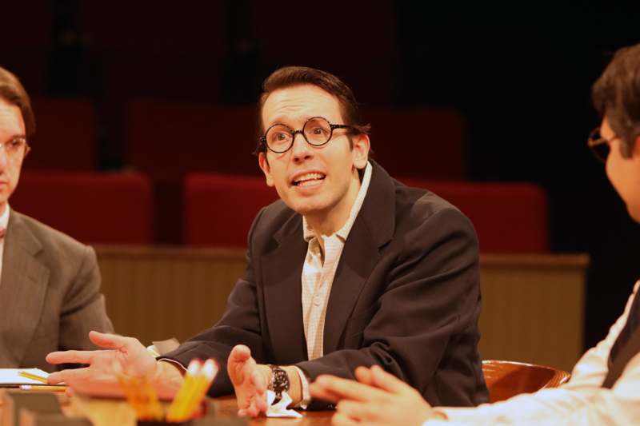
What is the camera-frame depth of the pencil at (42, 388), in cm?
441.0
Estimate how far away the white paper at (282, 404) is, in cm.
419.5
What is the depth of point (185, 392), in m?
3.213
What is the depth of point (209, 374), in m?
3.219
